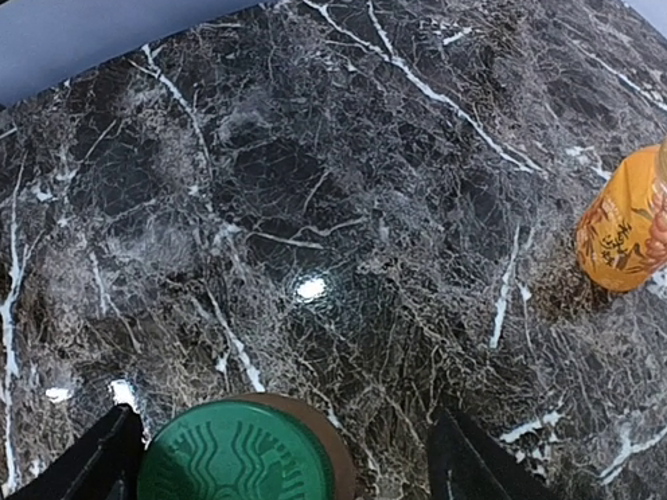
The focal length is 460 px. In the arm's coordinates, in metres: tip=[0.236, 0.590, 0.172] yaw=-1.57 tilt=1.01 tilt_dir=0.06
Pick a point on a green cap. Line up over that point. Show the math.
Green cap: pixel (231, 460)
Spot straight below the gripper: (287, 432)
Error right in the image ≈ -0.009 m
Error up in the image ≈ -0.007 m
Image right, in the arm's axes = (cos(yaw), sin(yaw)) = (cos(-1.57), sin(-1.57)) = (0.001, -1.000)
Image up, in the arm's axes = (-sin(yaw), cos(yaw)) = (1.000, 0.001)
Move = error right × image right + error up × image up = -0.009 × (0.001, -1.000) + (-0.007) × (1.000, 0.001) = (-0.007, 0.009) m
Goal = tip + move = (0.236, 0.590) + (-0.007, 0.009) = (0.229, 0.599) m
Distance to move = √((-0.007)² + 0.009²) = 0.011 m
Already lined up (within 0.02 m)? 0.011 < 0.02, so yes
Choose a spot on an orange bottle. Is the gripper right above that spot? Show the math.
Orange bottle: pixel (650, 211)
Spot straight below the gripper: (287, 432)
Error right in the image ≈ 0.181 m
Error up in the image ≈ 0.088 m
Image right, in the arm's axes = (cos(yaw), sin(yaw)) = (cos(-1.57), sin(-1.57)) = (0.001, -1.000)
Image up, in the arm's axes = (-sin(yaw), cos(yaw)) = (1.000, 0.001)
Move = error right × image right + error up × image up = 0.181 × (0.001, -1.000) + 0.088 × (1.000, 0.001) = (0.088, -0.181) m
Goal = tip + move = (0.236, 0.590) + (0.088, -0.181) = (0.324, 0.409) m
Distance to move = √(0.088² + (-0.181)²) = 0.201 m
Lined up (within 0.02 m)? 0.201 ≥ 0.02, so no
